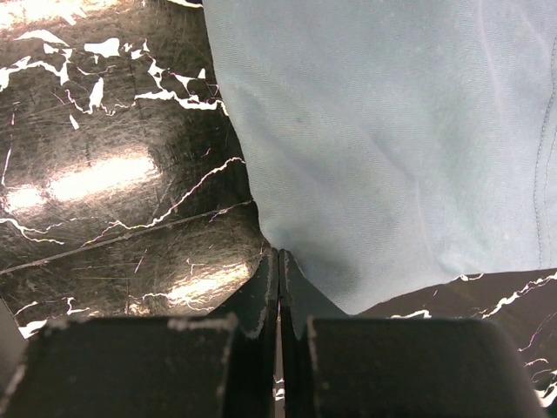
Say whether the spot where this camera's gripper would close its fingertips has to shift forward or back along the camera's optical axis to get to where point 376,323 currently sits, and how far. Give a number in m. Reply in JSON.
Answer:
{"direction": "back", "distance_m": 0.116}

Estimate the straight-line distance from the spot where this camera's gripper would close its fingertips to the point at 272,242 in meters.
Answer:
0.035

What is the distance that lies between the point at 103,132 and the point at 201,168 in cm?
4.8

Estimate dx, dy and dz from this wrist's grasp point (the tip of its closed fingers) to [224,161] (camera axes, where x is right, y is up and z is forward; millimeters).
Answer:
(-28, 46, 26)

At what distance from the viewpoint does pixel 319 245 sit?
187 mm

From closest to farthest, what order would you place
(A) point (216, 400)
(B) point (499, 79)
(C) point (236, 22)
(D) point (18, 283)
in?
(A) point (216, 400)
(C) point (236, 22)
(D) point (18, 283)
(B) point (499, 79)

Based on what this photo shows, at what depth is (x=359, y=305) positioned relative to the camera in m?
0.209

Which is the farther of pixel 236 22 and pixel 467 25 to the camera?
pixel 467 25

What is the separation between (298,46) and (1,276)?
180mm

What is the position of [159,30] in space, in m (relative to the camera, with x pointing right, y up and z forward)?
(-0.055, 0.082, 0.151)

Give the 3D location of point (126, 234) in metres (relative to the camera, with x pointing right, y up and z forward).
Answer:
(-0.079, -0.011, 0.173)

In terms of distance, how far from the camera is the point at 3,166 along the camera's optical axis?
0.497ft

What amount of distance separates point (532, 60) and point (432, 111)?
67 millimetres

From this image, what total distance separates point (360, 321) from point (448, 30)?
189 mm

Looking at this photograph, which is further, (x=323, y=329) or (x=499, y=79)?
(x=499, y=79)

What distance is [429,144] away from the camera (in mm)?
188

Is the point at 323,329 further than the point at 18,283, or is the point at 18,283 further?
the point at 18,283

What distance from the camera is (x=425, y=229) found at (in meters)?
0.199

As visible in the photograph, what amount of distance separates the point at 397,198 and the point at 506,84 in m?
0.089

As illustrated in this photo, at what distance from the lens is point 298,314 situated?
7.9 centimetres

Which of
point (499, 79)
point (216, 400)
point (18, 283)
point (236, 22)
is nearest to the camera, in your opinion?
point (216, 400)

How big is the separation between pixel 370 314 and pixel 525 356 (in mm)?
163

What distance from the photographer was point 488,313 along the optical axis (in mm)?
255

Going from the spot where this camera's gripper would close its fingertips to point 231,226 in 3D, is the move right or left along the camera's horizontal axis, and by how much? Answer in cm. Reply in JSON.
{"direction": "left", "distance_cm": 2.5}

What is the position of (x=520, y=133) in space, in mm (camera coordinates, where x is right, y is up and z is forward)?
(141, 47, 200)

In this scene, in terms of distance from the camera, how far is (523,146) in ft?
0.665

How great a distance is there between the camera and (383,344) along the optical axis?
3.2 cm
